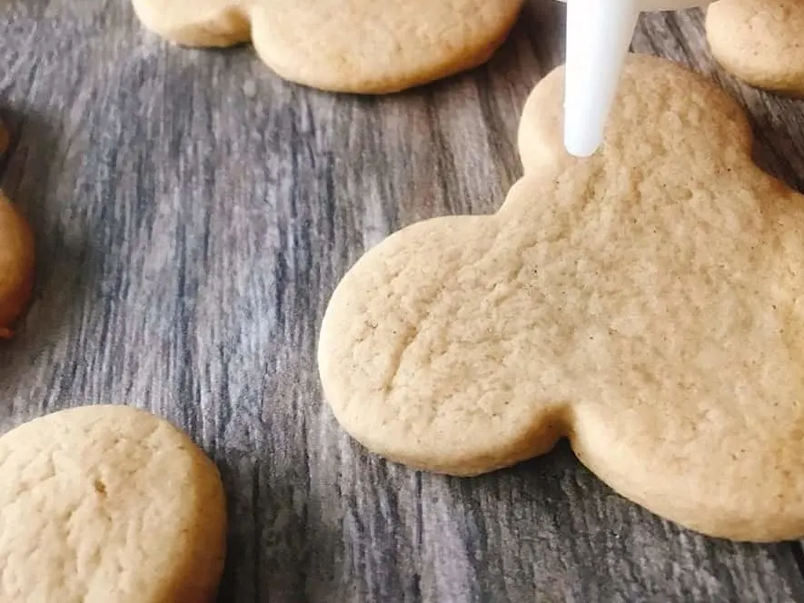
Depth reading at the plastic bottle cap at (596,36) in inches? 6.2
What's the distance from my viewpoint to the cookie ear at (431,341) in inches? 6.8
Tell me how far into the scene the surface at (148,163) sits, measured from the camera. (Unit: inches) 8.1
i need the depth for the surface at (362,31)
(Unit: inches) 8.2
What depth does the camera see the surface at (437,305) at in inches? 6.9
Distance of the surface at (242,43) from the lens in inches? 8.7
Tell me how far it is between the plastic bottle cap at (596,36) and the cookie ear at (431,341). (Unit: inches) 1.6
